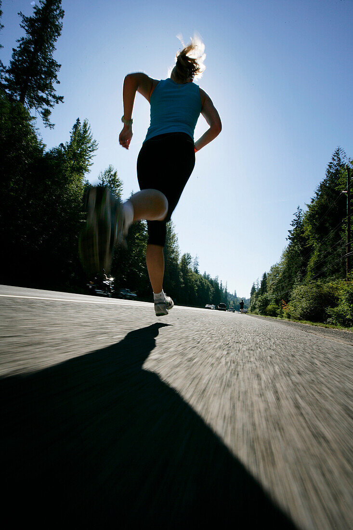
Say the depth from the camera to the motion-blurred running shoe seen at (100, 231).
1.09 m

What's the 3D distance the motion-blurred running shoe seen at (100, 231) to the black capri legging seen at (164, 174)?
0.53 m

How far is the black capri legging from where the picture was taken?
1.46 m

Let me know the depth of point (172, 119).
1.56 m

